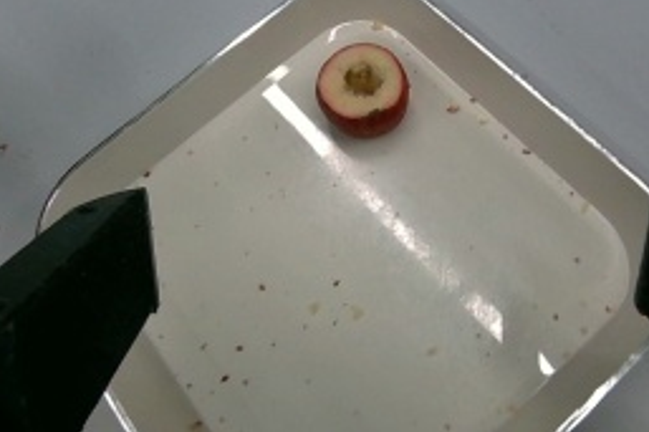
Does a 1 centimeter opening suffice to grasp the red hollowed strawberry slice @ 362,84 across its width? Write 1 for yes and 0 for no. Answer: 0
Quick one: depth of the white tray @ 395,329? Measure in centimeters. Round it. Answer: It's 16 centimeters away.
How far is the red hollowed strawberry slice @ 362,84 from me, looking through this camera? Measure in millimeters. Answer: It's about 174 millimeters away.
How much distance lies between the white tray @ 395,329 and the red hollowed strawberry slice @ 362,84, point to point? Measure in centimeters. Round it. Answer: That's roughly 8 centimeters.
